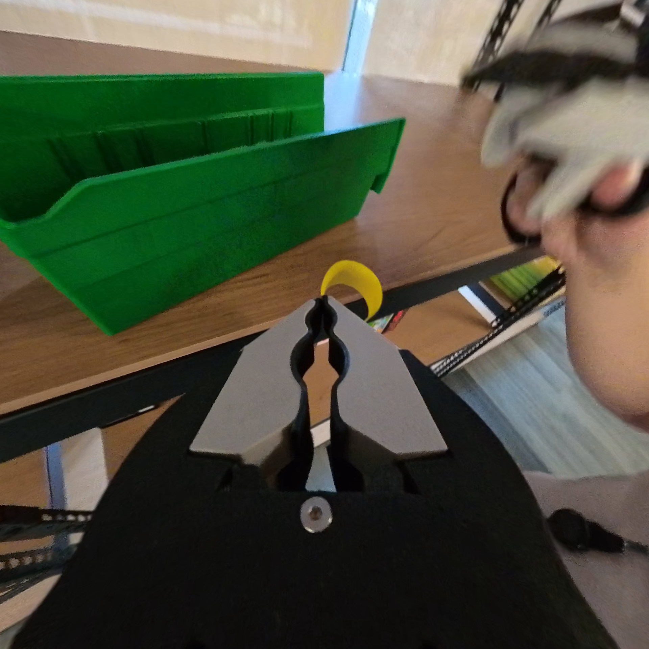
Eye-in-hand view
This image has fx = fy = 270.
The surface at (444, 644) is how far from the camera?
Answer: 0.037m
How far back from the lens is the surface at (619, 572)?
Answer: 0.175m
Q: distance between the surface at (34, 250) and the surface at (619, 572)?
Answer: 0.366m
From the camera's point of view, is the surface at (188, 259) or the surface at (636, 313) farther away?
Answer: the surface at (636, 313)
distance camera the surface at (34, 250)
Answer: 0.110m
What's the distance to the surface at (610, 225) from the camera position?
Answer: 0.166m
